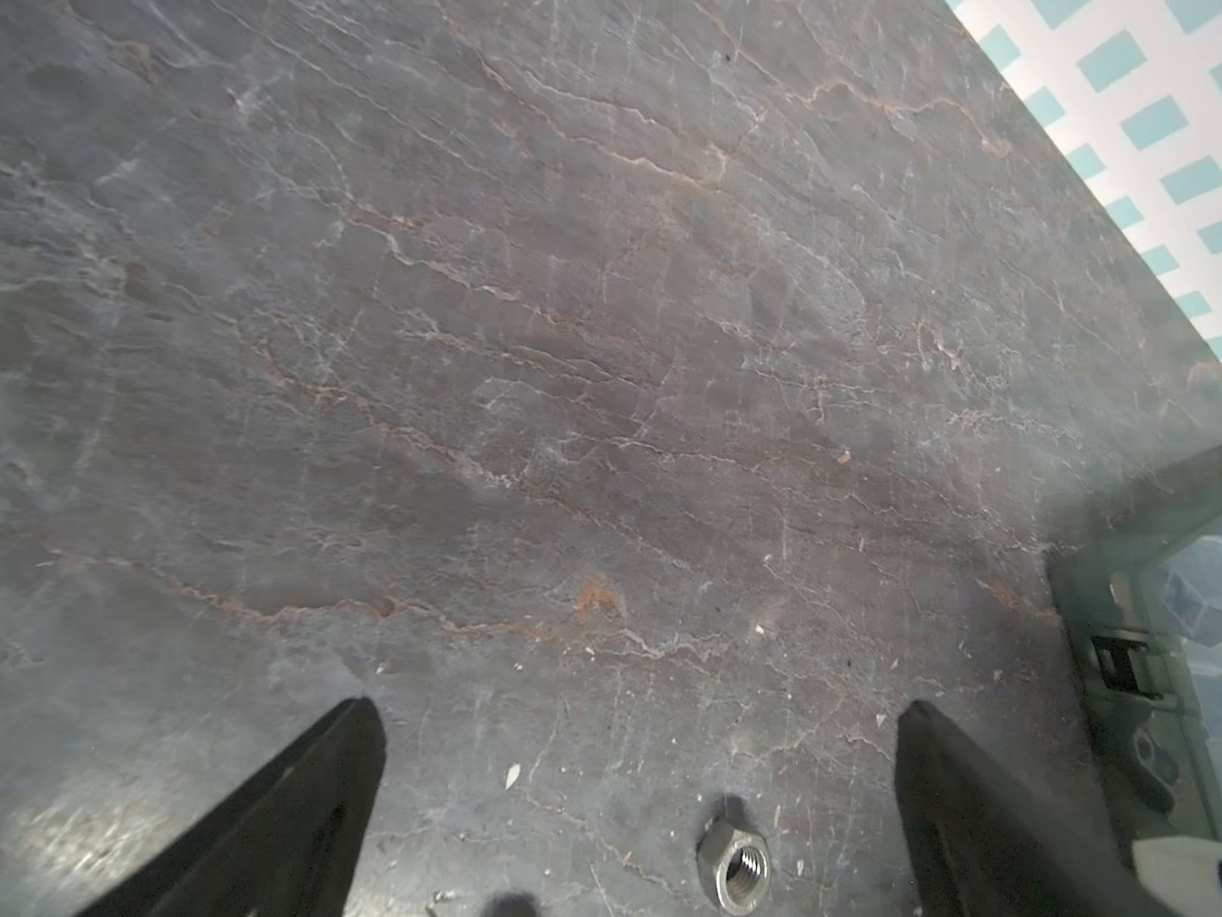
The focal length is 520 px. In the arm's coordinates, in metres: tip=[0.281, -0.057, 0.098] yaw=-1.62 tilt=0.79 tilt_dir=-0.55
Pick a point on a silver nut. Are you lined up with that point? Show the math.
Silver nut: at (732, 850)
Where the gripper would land if lowered vertically: (508, 652)
Error right in the image ~ 0.078 m
Error up in the image ~ -0.067 m
Image right, in the arm's axes = (cos(yaw), sin(yaw)) = (cos(-1.62), sin(-1.62)) = (-0.049, -0.999)
Image up, in the arm's axes = (-sin(yaw), cos(yaw)) = (0.999, -0.049)
Move = error right * image right + error up * image up = 0.078 * (-0.049, -0.999) + (-0.067) * (0.999, -0.049) = (-0.071, -0.075) m
Target = tip + move = (0.281, -0.057) + (-0.071, -0.075) = (0.210, -0.132) m
Distance to move = sqrt((-0.071)**2 + (-0.075)**2) = 0.103 m
Lined up (within 0.02 m)? 0.103 >= 0.02, so no
